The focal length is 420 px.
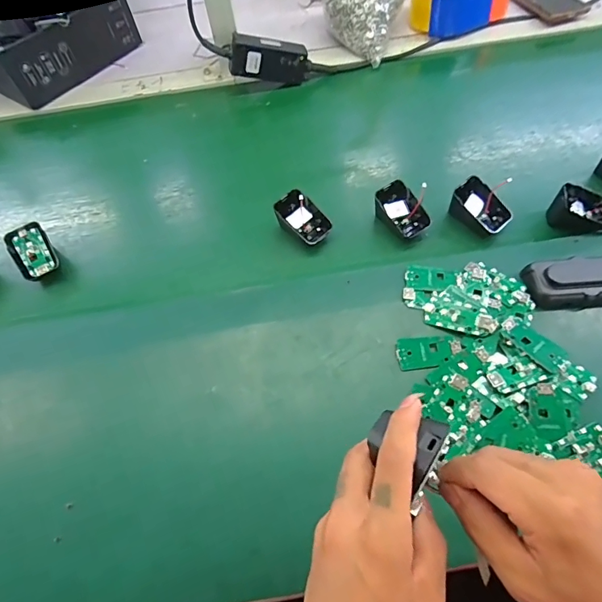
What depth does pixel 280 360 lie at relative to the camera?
43.4 cm

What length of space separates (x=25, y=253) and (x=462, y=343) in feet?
1.673

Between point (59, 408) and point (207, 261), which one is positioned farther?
point (207, 261)

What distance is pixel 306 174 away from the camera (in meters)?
0.737

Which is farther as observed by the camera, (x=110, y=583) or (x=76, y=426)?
(x=76, y=426)

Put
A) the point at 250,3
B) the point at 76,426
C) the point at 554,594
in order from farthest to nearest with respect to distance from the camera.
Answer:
the point at 250,3 → the point at 76,426 → the point at 554,594

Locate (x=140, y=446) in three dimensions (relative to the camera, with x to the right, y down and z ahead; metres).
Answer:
(-0.172, 0.156, 0.449)

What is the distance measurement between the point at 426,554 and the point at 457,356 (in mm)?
230

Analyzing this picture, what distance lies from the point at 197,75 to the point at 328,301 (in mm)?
485

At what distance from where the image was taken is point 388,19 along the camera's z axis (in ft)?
2.232

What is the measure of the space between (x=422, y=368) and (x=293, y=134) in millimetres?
477

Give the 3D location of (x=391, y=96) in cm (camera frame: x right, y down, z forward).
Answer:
(16.2, -36.8, 75.5)

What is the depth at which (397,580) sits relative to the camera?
0.207 metres

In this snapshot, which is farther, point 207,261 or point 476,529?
point 207,261

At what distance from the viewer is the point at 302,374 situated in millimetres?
429

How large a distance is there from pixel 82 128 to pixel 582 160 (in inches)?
28.59

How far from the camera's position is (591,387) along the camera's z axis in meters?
0.395

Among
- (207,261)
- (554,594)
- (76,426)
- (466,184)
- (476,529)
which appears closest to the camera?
(554,594)

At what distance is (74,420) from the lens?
0.435 metres

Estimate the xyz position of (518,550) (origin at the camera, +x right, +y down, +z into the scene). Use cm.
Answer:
(11.4, 13.1, 22.0)

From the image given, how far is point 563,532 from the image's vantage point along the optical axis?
0.194m

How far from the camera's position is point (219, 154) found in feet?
2.260

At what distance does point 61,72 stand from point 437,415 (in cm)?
76.3
